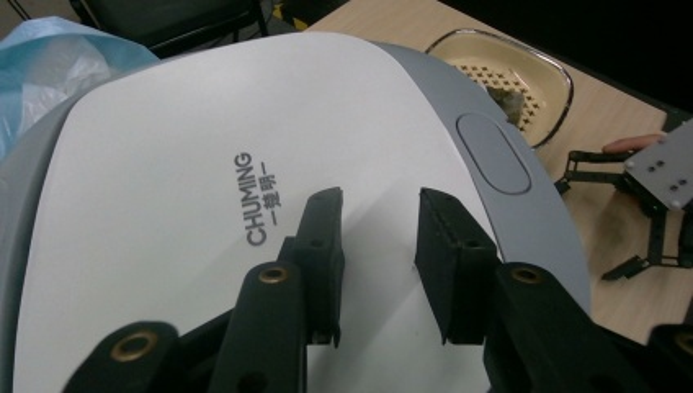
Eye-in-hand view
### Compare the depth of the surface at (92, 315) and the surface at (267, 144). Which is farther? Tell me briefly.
The farther one is the surface at (267, 144).

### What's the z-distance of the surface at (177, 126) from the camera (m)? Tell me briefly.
It's roughly 0.130m from the lens.

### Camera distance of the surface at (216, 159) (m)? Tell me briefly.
0.119m, roughly.

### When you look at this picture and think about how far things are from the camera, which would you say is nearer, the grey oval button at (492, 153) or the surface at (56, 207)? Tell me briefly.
The surface at (56, 207), I think.

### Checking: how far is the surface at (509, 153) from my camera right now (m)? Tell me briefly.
Roughly 0.144m from the viewpoint.

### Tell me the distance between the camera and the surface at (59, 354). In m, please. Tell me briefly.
Approximately 0.084m.

